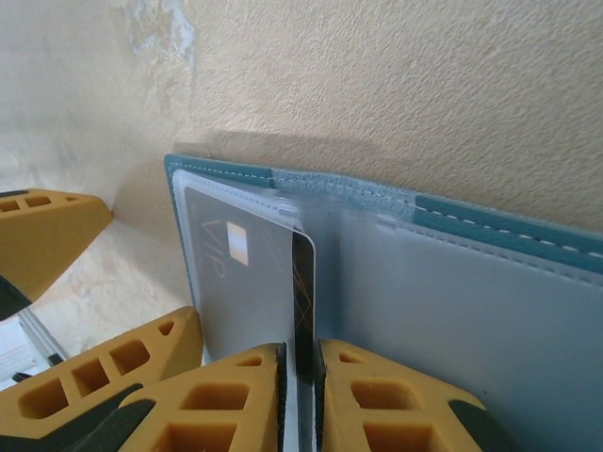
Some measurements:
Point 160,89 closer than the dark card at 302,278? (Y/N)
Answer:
N
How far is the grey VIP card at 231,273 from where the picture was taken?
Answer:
approximately 0.12 metres
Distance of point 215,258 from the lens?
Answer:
approximately 0.12 metres
